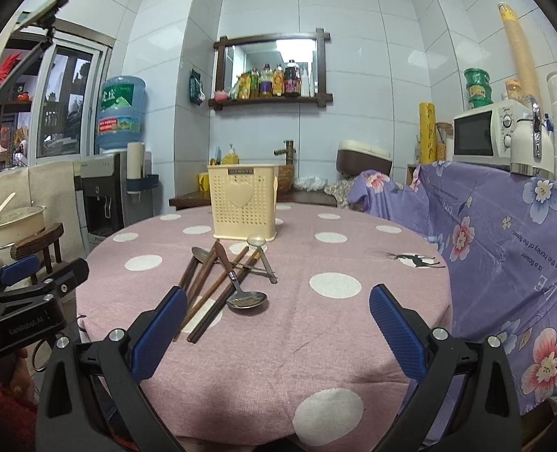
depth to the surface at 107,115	75.3 centimeters
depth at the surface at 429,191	90.8 centimeters
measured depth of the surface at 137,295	24.4 centimeters
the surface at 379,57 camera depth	103.3 centimeters
